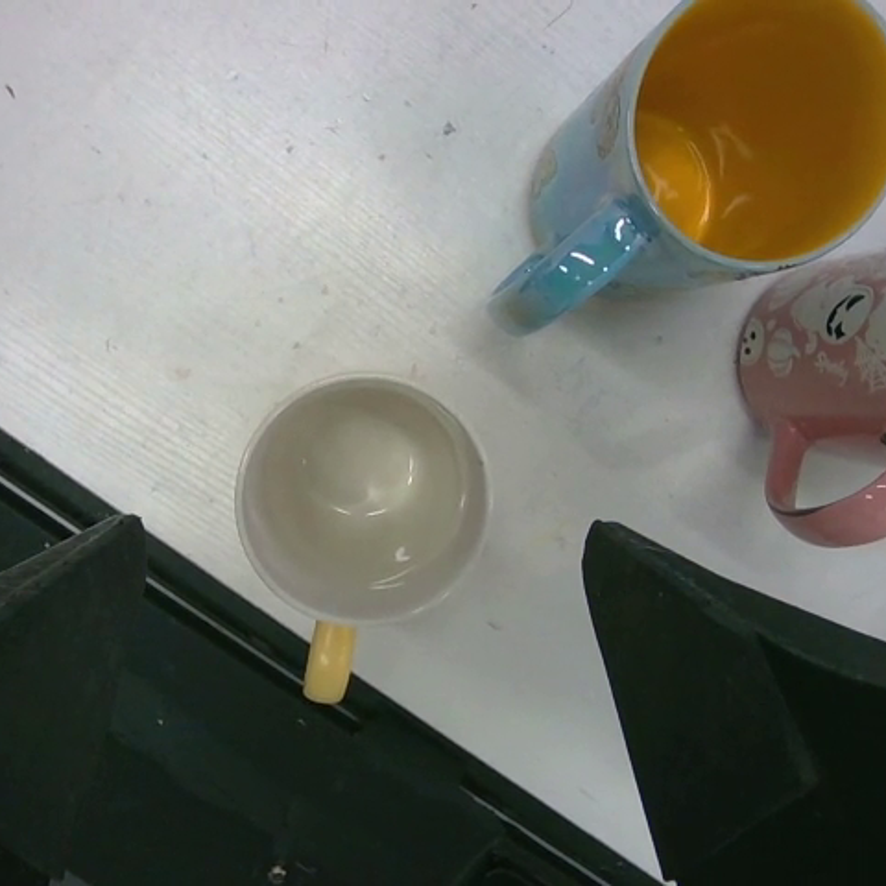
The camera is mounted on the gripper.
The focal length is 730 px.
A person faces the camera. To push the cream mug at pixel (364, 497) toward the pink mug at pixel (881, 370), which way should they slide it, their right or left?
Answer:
left
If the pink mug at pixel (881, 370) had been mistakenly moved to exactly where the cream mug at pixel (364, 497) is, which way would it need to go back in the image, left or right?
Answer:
right
